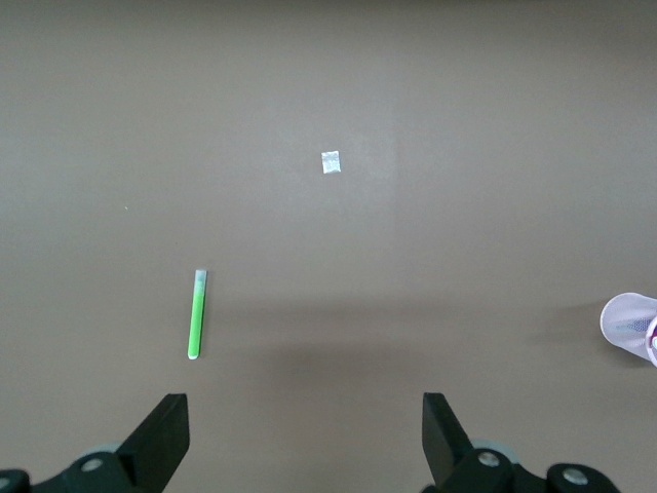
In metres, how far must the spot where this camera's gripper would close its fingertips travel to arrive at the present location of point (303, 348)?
0.431

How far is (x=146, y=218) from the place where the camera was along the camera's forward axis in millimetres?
578

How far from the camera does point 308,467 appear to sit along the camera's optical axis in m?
0.599

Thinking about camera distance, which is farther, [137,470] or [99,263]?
[99,263]

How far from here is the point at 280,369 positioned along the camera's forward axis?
23.19 inches

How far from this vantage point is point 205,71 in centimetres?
56.1

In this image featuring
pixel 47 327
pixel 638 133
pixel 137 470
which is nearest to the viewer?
pixel 137 470

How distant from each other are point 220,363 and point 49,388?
0.876 ft

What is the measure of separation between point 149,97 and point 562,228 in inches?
24.38

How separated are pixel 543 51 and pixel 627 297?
1.196ft

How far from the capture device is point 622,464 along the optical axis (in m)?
0.586

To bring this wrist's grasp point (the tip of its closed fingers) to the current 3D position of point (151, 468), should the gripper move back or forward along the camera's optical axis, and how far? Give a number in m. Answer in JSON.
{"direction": "back", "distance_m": 0.044}

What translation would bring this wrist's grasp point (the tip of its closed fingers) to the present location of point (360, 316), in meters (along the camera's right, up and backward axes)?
(0.053, -0.034, -0.416)

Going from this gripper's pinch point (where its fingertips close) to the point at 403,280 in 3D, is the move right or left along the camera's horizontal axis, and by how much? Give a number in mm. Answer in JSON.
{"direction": "right", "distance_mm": 115}

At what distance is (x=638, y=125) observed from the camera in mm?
551

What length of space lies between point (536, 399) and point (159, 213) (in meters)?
0.617

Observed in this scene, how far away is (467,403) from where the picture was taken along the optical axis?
0.585 m

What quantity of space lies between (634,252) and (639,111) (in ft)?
0.645

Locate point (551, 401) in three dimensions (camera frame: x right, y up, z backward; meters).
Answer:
(0.325, -0.222, -0.582)

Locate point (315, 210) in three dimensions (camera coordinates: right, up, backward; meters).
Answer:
(-0.023, 0.059, -0.571)

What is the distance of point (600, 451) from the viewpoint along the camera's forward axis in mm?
586

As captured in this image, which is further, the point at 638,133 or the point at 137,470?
the point at 638,133

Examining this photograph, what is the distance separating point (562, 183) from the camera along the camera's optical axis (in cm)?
56.0

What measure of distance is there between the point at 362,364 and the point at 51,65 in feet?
2.041

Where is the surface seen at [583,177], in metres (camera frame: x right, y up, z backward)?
(0.356, 0.104, -0.558)

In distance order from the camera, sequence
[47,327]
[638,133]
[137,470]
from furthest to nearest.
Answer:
[47,327] > [638,133] > [137,470]
